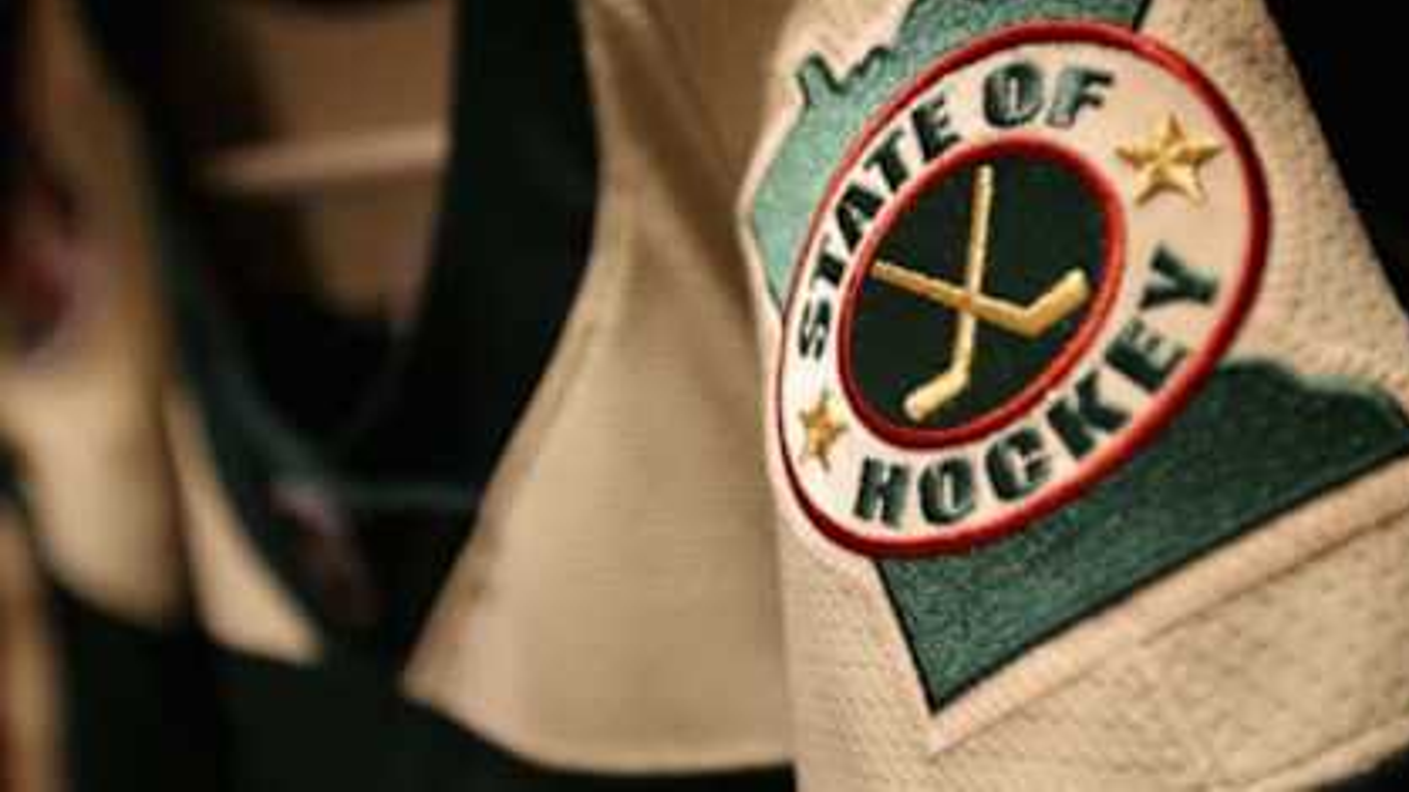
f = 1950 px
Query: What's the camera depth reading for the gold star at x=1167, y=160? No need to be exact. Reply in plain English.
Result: I'd say 25cm.
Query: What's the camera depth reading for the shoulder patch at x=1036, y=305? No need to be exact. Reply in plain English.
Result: I'd say 26cm.
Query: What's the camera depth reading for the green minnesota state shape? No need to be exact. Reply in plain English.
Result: I'd say 28cm.
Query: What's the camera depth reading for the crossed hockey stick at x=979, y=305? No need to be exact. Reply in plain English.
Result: I'd say 27cm.
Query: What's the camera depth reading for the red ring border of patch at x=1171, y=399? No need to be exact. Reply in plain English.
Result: I'd say 25cm.
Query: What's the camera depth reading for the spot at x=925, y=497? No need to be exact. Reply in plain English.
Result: I'd say 26cm.
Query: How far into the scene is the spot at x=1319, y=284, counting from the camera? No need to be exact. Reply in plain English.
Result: Roughly 25cm from the viewpoint.
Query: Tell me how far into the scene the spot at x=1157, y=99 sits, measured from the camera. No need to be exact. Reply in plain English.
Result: I'd say 26cm.
